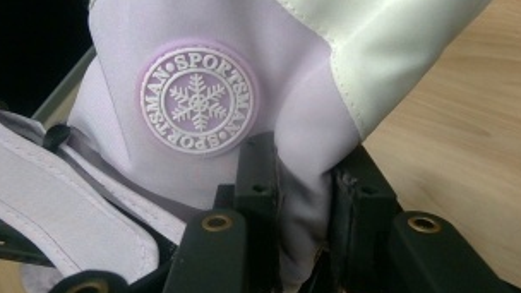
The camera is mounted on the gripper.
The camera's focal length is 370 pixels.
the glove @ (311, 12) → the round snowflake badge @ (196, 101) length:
1.3 in
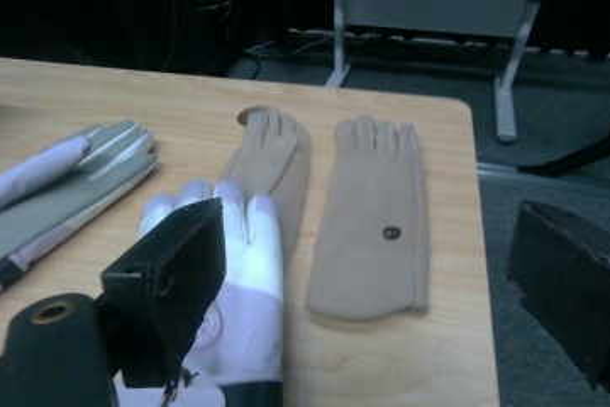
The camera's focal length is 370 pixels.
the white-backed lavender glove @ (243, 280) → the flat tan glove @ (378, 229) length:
4.7 in
